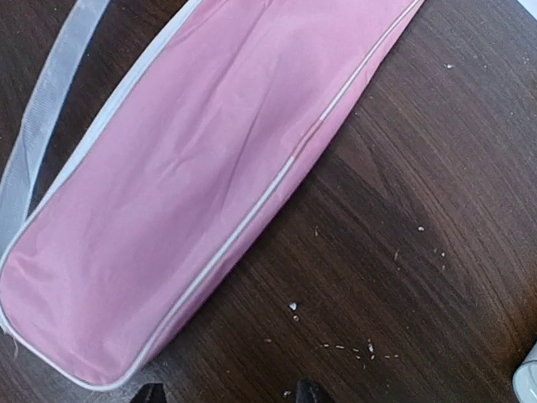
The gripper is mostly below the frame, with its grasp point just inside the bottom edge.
(1) what correction lines the end effector up with the strap? horizontal and vertical
Report lengths in mm. A rough figure will do.
Solution: left: 118, up: 70
(2) Tell me whether the jaws would still fall short of the strap once pushed 200 millimeters along their axis. Yes or no?
Solution: No
